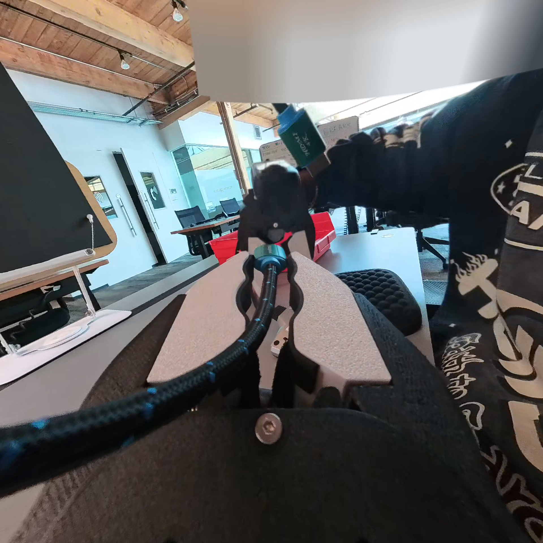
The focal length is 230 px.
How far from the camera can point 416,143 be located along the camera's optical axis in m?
0.323

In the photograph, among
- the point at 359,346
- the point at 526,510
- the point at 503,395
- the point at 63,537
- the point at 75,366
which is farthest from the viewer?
the point at 75,366

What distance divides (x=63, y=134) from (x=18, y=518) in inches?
215.93

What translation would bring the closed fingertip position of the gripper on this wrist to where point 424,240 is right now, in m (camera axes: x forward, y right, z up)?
(1.978, 1.424, 0.281)

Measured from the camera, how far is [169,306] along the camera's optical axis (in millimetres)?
88

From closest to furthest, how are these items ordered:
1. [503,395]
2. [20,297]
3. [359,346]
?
[359,346]
[503,395]
[20,297]

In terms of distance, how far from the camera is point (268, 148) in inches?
62.25

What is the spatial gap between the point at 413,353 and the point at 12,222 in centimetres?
63.5

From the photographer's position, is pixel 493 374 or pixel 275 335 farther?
pixel 275 335

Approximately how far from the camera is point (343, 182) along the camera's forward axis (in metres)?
0.354

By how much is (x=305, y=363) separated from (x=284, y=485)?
3.0cm

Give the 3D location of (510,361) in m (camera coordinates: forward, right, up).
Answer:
(0.192, 0.201, -0.076)

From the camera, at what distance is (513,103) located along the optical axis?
23.3 cm

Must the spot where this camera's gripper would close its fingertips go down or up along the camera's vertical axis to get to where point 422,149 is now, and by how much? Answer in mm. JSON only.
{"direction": "up", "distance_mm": 160}

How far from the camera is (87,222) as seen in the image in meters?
0.509

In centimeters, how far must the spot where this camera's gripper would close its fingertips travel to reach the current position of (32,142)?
65.2

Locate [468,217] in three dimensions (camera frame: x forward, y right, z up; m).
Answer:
(0.281, 0.243, 0.067)

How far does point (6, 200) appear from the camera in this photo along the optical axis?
1.379ft

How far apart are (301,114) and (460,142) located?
20.0 centimetres

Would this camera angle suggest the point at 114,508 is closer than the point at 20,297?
Yes

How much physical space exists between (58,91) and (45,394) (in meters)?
5.575

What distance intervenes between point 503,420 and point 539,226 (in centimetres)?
14.3

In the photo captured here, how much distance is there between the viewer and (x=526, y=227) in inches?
7.19

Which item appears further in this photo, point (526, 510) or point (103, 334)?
point (103, 334)

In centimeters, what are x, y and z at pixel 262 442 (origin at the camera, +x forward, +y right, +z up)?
(4.7, -0.2, -3.6)

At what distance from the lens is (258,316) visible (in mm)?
90

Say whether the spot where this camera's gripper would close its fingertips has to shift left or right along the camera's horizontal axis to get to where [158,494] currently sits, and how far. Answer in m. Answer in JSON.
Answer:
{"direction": "left", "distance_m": 0.019}
